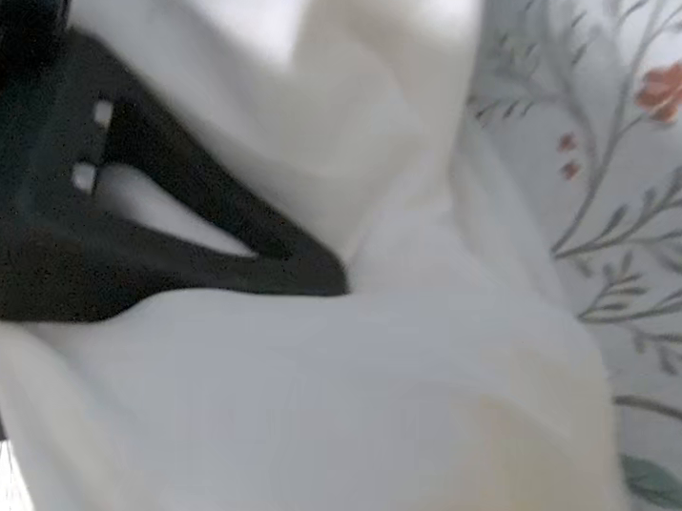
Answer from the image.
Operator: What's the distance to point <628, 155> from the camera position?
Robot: 17.4 centimetres
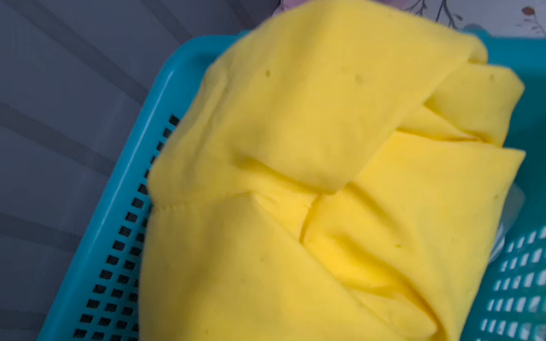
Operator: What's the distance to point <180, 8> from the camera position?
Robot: 27.1 centimetres
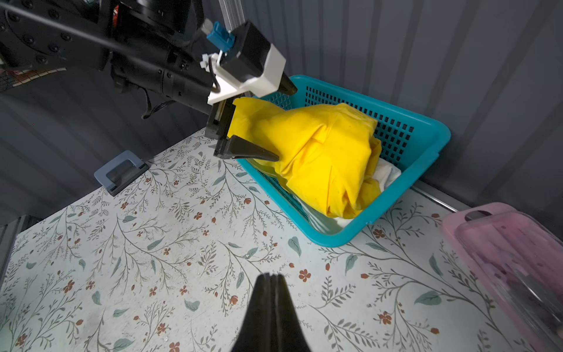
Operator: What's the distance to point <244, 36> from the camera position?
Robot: 15.5 centimetres
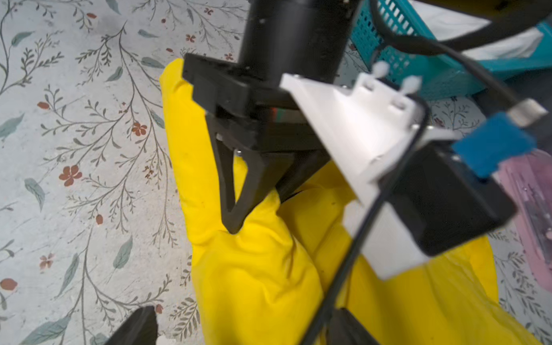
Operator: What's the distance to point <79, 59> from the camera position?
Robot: 27.4 centimetres
